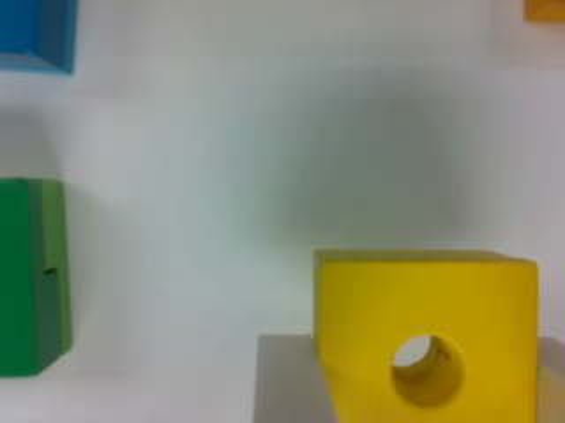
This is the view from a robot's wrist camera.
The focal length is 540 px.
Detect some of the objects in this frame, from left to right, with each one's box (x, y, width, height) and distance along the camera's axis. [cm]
1. blue block: [0, 0, 78, 74]; 15.9 cm
2. green block: [0, 180, 72, 197]; 16.3 cm

